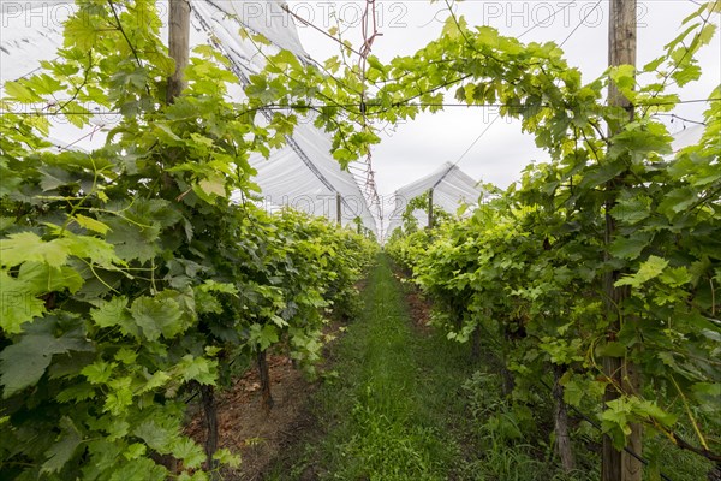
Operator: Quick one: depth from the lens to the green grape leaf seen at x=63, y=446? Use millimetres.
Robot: 928 millimetres
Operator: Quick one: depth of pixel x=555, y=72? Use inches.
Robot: 47.0 inches
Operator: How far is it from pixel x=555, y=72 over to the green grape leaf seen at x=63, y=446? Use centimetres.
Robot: 169.6 centimetres
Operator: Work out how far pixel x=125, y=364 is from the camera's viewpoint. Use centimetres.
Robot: 97.2 centimetres
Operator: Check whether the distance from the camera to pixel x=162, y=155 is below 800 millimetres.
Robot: no
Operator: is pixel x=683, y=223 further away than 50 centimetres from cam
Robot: yes
